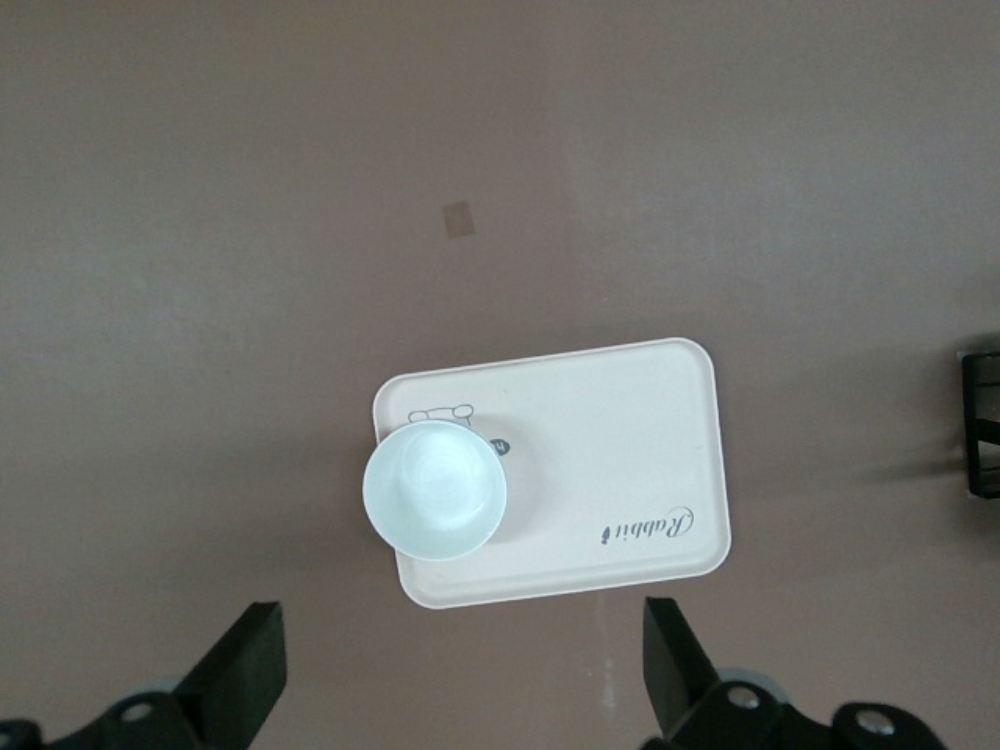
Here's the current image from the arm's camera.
| depth to the tray located at (605, 438) | 0.55 meters |
| hand lateral shift for the tray located at (605, 438) | right: 0.10 meters |
